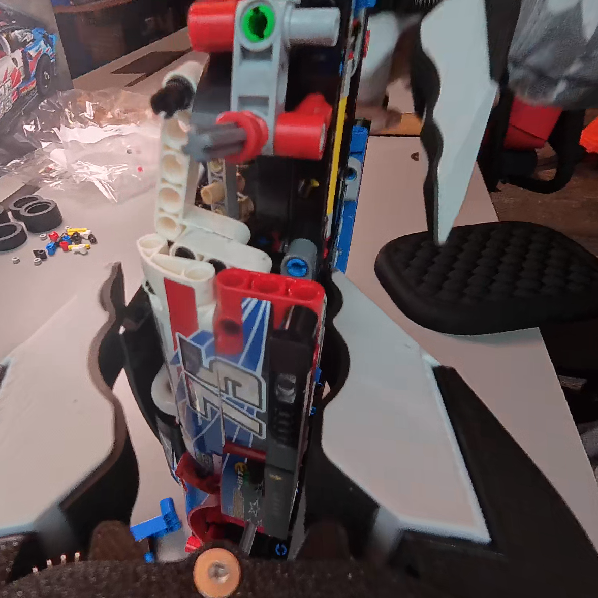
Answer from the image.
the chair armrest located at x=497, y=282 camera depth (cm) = 36
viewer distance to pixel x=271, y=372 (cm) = 9
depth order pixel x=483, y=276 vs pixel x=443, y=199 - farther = pixel x=483, y=276
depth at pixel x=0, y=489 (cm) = 6
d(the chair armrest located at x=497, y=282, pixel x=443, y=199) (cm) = 22
